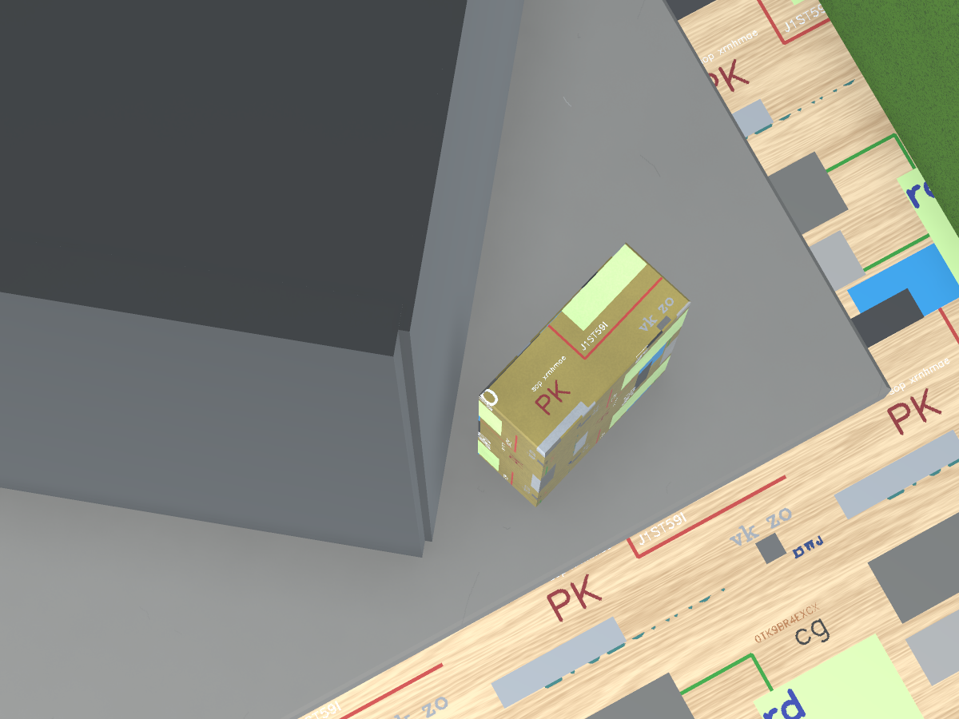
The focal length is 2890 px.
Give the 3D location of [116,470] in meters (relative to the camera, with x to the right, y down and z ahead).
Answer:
(-0.159, 0.049, 1.267)

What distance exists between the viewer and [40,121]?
2.894ft

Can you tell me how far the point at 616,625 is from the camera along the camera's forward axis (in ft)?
6.674

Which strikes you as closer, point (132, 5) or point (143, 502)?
point (132, 5)

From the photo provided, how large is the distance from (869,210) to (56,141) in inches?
50.24

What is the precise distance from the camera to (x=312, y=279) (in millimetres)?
874

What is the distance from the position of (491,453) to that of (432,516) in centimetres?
4.4

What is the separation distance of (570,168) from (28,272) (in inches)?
23.66

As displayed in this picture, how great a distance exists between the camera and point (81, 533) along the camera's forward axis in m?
1.408

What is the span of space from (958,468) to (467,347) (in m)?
0.724

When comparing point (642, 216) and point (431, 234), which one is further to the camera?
point (642, 216)

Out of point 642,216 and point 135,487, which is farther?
point 642,216

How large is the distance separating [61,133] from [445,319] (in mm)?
275

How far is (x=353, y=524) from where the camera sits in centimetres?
131.7

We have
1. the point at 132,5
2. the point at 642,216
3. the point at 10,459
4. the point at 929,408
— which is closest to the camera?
the point at 132,5

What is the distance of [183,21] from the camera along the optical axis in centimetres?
88.8

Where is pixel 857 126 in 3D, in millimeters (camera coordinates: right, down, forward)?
(275, -169, 2100)

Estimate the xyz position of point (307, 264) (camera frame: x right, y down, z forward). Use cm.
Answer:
(-5.2, -2.9, 87.5)

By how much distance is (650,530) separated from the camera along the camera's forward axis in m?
2.046

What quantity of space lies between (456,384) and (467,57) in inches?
17.69

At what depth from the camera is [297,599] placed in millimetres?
1403

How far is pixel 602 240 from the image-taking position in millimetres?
1435

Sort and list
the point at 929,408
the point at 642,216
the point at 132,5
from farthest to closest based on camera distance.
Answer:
1. the point at 929,408
2. the point at 642,216
3. the point at 132,5
